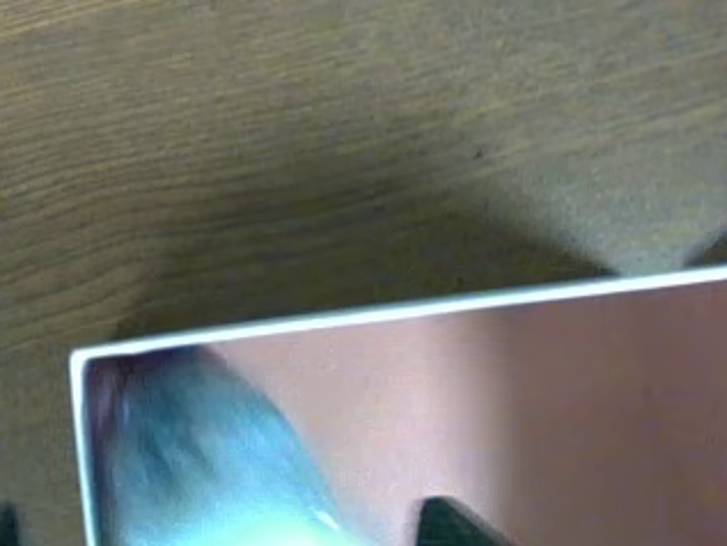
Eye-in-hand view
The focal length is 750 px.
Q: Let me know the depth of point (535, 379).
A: Roughly 0.280 metres
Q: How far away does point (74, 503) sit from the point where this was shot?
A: Roughly 0.238 metres
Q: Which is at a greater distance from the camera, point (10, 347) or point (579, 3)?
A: Point (579, 3)
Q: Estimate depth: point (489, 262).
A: Roughly 0.281 metres
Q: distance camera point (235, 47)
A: Roughly 0.264 metres
